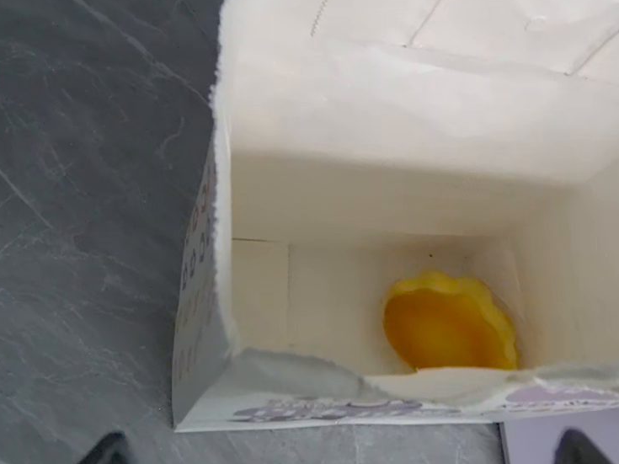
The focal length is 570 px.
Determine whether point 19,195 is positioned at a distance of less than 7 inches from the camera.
No.
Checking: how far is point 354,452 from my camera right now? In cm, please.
37.9 centimeters.
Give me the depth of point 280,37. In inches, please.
7.5 inches.
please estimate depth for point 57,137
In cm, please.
39.5 centimeters.
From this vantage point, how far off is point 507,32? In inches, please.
7.5 inches.
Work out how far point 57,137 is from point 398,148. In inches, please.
9.8 inches.
